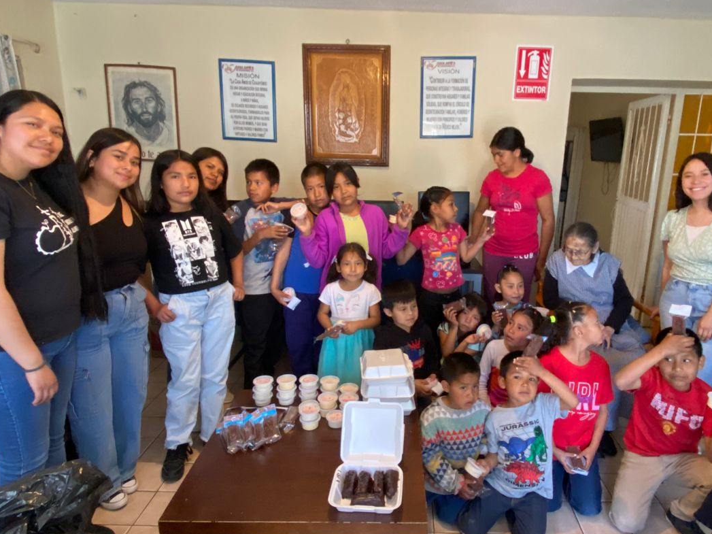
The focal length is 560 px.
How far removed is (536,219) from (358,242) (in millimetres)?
1103

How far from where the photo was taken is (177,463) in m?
2.39

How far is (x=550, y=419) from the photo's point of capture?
6.22ft

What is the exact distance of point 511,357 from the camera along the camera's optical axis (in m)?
1.96

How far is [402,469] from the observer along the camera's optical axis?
5.62 feet

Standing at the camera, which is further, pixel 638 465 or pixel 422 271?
pixel 422 271

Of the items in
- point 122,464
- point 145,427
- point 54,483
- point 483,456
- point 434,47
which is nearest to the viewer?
point 54,483

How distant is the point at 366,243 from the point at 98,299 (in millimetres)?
1243

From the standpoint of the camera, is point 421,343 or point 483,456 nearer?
point 483,456

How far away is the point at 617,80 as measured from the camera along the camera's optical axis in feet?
11.9

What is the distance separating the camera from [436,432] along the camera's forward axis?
1986mm

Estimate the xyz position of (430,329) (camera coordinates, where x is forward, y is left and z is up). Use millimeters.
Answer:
(2690, -370, -312)

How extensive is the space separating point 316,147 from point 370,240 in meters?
1.29

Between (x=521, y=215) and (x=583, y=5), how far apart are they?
50.7 inches

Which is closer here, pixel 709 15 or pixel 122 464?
pixel 122 464

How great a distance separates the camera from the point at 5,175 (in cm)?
159

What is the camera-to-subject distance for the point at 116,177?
1.93m

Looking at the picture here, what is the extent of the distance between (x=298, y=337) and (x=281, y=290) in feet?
0.84

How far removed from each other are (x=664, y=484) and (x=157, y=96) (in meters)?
3.64

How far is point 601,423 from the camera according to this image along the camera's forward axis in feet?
6.62

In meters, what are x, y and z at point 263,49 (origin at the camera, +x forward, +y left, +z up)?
(3.72, 0.56, 1.36)

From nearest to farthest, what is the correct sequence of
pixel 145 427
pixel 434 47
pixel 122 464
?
pixel 122 464 → pixel 145 427 → pixel 434 47

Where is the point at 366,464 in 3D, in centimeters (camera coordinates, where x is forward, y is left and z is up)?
(170, -4, -62)
